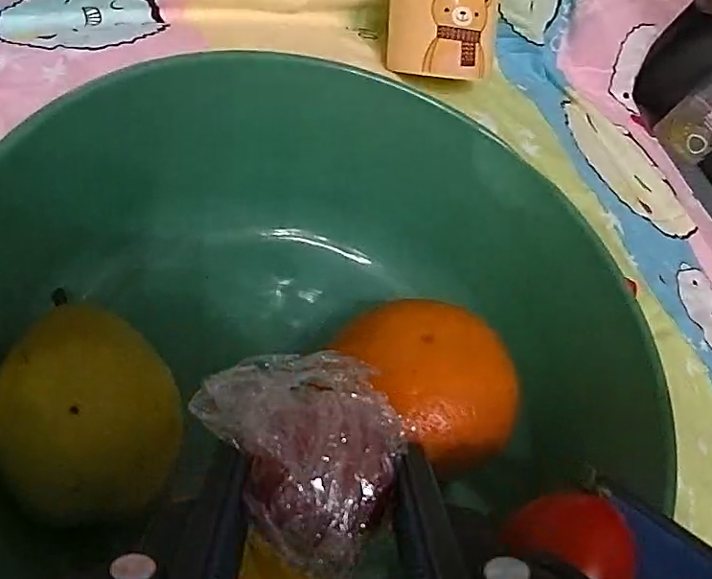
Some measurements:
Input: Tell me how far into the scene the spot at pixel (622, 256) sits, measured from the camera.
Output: 0.352 meters
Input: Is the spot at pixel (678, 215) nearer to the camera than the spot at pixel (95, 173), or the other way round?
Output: The spot at pixel (95, 173)
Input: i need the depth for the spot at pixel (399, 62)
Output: 0.346 meters
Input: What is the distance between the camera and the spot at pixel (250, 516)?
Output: 0.107 meters
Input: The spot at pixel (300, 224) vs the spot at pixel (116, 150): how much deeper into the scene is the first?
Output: 0.060 meters
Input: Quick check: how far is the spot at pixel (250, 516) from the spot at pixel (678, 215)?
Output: 0.473 meters
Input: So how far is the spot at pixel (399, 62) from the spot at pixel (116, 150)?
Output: 0.229 meters
